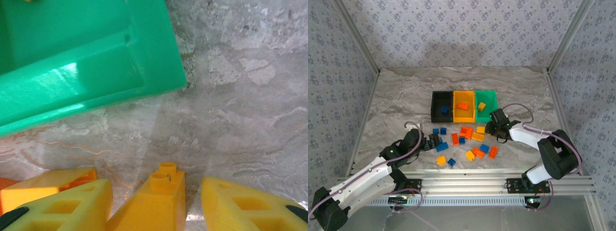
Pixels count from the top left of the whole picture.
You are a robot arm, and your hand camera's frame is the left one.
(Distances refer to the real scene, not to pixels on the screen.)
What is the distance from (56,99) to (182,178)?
0.228ft

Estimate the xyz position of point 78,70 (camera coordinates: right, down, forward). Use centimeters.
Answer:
(-2.8, -1.7, 7.0)

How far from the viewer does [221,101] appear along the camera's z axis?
0.315 feet

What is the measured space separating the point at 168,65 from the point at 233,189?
0.180ft

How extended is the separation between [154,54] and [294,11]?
74 mm

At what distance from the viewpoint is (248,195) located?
7.0 centimetres

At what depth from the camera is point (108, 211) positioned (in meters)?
0.09

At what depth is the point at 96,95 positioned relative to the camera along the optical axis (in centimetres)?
7.7

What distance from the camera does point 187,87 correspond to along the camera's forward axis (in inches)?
3.95

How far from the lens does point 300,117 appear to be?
0.283 ft

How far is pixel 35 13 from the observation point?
121 mm

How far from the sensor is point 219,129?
0.317ft

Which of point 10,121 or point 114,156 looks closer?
point 10,121

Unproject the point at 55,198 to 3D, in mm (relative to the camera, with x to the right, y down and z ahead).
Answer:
(-37, 31, 71)

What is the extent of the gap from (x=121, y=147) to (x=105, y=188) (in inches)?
1.29

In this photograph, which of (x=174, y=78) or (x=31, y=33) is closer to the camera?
(x=174, y=78)

